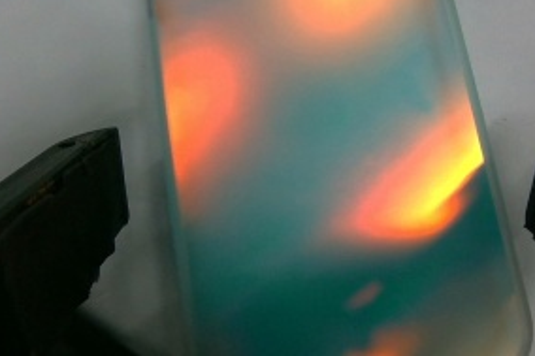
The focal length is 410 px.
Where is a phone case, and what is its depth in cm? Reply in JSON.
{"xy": [341, 245], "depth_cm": 8.6}
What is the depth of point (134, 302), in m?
0.10
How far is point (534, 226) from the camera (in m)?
0.08
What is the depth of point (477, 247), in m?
0.09
